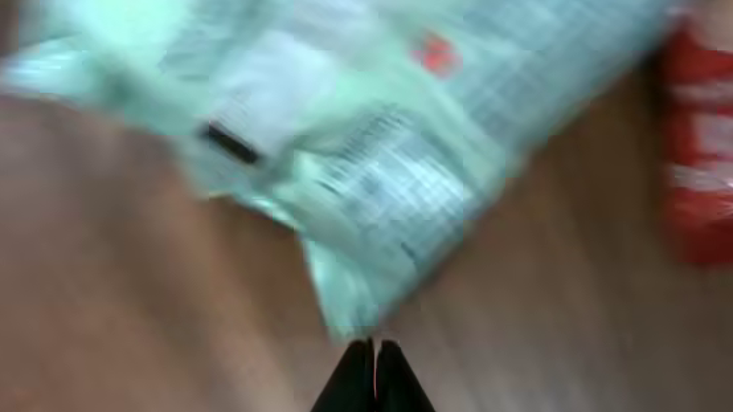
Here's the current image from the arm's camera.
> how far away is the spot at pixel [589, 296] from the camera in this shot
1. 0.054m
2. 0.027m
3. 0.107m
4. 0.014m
3. 0.107m
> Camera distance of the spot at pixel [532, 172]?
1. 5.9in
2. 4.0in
2. 4.0in
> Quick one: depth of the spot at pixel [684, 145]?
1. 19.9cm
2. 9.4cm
2. 9.4cm
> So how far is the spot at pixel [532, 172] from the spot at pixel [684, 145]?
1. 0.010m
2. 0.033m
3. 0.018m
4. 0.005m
2. 0.033m
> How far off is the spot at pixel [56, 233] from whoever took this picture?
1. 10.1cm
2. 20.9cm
1. 10.1cm
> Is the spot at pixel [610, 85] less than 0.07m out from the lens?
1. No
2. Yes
1. No
